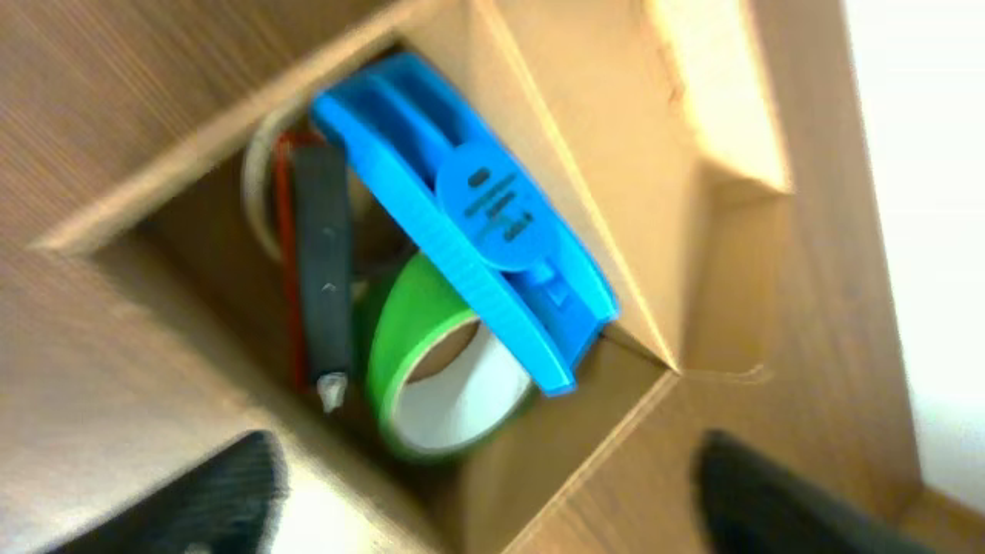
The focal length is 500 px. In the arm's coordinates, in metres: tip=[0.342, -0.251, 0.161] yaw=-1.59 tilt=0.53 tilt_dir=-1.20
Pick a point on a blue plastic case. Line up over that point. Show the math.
Blue plastic case: pixel (447, 179)
Where the gripper would land: (351, 298)
Error right in the image ≈ 0.035 m
Error up in the image ≈ 0.044 m
Image right, in the arm's axes = (cos(yaw), sin(yaw)) = (cos(-1.59), sin(-1.59)) = (-0.019, -1.000)
Image up, in the arm's axes = (-sin(yaw), cos(yaw)) = (1.000, -0.019)
Move = error right × image right + error up × image up = 0.035 × (-0.019, -1.000) + 0.044 × (1.000, -0.019) = (0.043, -0.036) m
Target = tip + move = (0.342, -0.251) + (0.043, -0.036) = (0.385, -0.287) m
Length of the move = √(0.043² + (-0.036)²) = 0.056 m
Already lined up (within 0.02 m)? 0.056 ≥ 0.02, so no
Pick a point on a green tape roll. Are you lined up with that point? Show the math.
Green tape roll: pixel (442, 410)
Where the gripper would land: (351, 298)
Error right in the image ≈ 0.051 m
Error up in the image ≈ -0.078 m
Image right, in the arm's axes = (cos(yaw), sin(yaw)) = (cos(-1.59), sin(-1.59)) = (-0.019, -1.000)
Image up, in the arm's axes = (-sin(yaw), cos(yaw)) = (1.000, -0.019)
Move = error right × image right + error up × image up = 0.051 × (-0.019, -1.000) + (-0.078) × (1.000, -0.019) = (-0.079, -0.050) m
Target = tip + move = (0.342, -0.251) + (-0.079, -0.050) = (0.263, -0.301) m
Length of the move = √((-0.079)² + (-0.050)²) = 0.093 m
Lined up (within 0.02 m)? 0.093 ≥ 0.02, so no
